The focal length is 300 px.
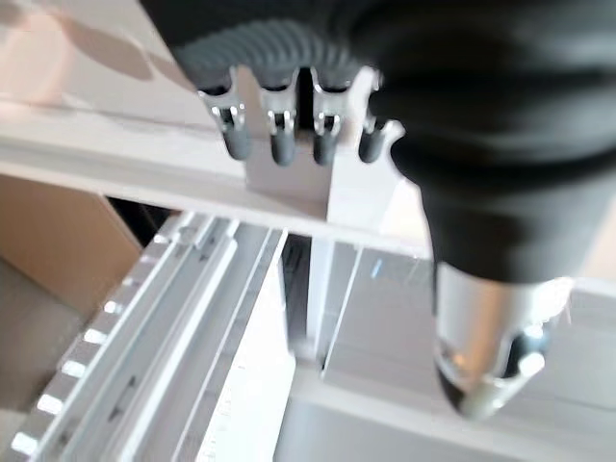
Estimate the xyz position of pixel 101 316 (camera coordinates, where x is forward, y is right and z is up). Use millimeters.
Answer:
(362, -254, -81)

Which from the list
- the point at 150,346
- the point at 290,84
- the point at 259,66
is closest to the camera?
the point at 259,66

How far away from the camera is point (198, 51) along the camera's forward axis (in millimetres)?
75

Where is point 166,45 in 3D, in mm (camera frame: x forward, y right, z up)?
(77, -37, 51)

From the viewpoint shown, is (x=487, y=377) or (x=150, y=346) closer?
(x=487, y=377)

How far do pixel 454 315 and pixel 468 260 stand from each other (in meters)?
0.016

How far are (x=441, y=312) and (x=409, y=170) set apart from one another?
0.122 ft

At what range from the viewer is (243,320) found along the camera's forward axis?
0.377 metres

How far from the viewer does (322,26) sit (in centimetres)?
6.2

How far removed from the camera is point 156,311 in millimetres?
366

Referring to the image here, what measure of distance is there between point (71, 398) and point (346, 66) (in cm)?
39.1

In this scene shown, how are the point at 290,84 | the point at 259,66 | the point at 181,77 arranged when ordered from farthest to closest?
1. the point at 181,77
2. the point at 290,84
3. the point at 259,66

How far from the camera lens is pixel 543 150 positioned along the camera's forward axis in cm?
4.8

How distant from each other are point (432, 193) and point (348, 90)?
9.7 cm

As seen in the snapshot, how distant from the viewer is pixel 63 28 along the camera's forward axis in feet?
0.750

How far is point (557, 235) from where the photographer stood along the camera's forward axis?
0.174 feet

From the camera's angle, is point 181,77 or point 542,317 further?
point 181,77

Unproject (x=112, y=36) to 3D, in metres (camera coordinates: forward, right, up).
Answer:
(0.223, -0.150, 0.158)

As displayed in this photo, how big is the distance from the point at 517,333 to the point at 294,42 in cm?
8.0

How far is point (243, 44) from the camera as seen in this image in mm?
70

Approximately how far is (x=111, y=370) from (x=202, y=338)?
9.4 cm

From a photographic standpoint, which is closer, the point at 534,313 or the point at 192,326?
the point at 534,313

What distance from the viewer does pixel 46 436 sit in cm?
28.3
